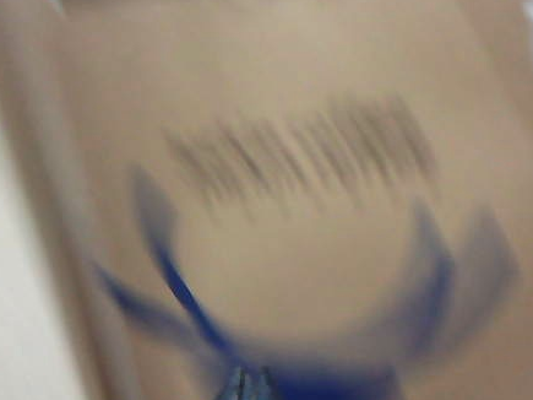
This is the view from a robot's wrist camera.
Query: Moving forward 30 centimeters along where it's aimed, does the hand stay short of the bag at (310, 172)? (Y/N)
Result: N
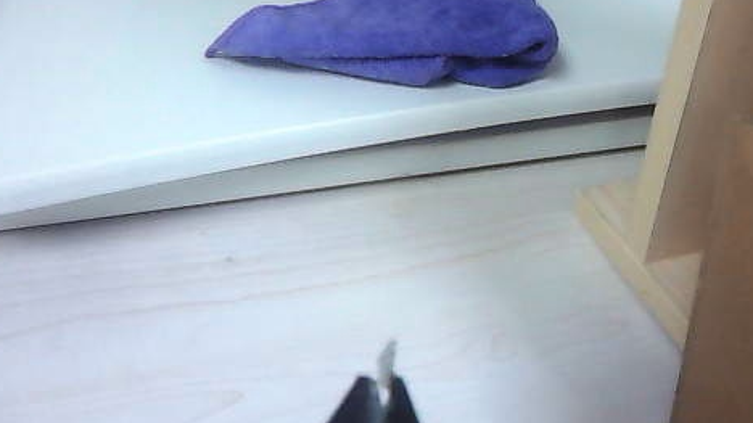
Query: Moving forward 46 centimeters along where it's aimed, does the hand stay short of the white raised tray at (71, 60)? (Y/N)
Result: N
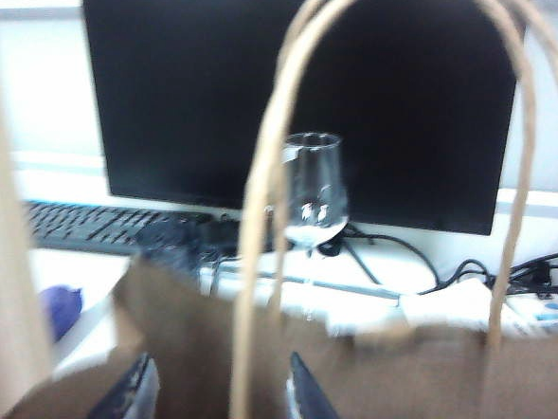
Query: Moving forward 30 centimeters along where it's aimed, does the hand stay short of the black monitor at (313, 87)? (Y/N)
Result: Y
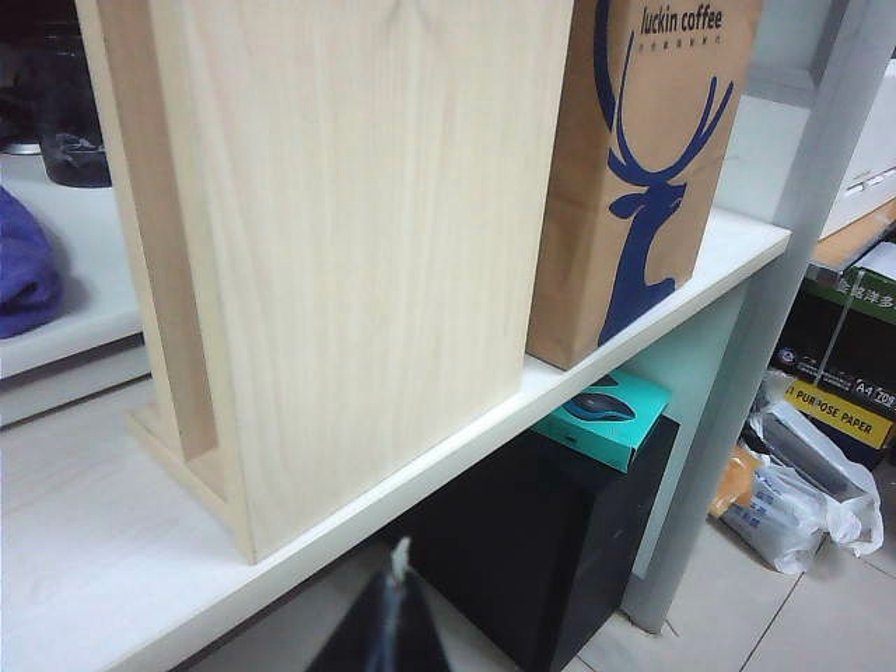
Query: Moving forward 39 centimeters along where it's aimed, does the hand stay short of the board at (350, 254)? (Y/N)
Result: N
